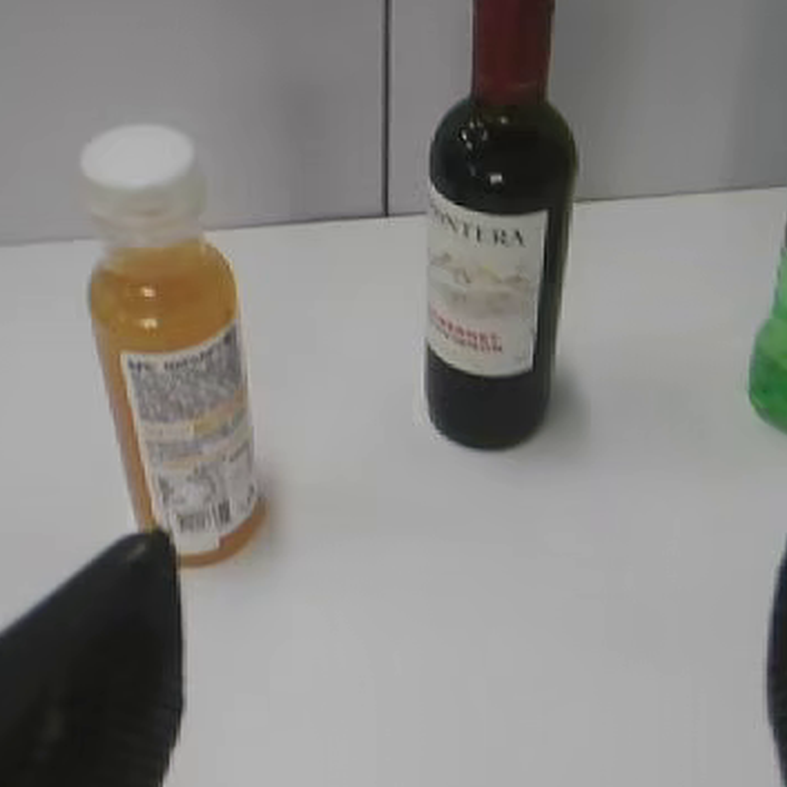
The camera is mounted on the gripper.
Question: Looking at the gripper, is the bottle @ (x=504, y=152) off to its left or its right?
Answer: right

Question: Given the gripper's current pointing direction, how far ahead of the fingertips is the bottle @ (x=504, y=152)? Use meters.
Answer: around 0.299 meters

